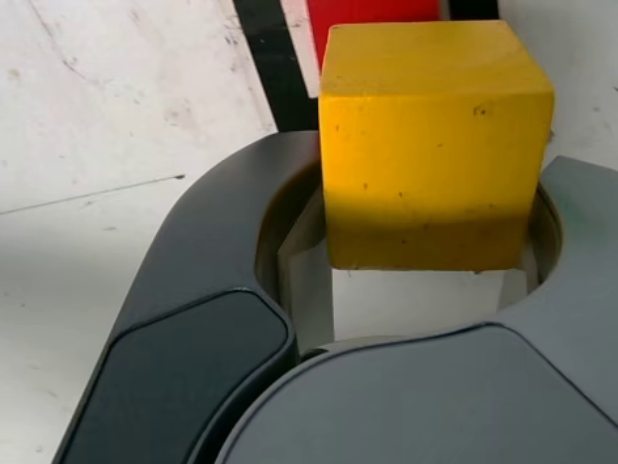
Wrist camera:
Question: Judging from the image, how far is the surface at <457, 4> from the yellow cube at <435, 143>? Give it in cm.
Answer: 12.7 cm

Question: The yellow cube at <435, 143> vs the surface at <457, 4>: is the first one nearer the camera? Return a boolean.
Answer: true

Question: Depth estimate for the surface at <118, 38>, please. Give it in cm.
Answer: 20.5 cm

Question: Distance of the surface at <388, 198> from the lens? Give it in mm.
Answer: 94 mm

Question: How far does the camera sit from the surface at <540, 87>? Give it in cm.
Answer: 8.1 cm

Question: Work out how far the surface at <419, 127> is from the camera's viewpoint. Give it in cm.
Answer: 8.5 cm

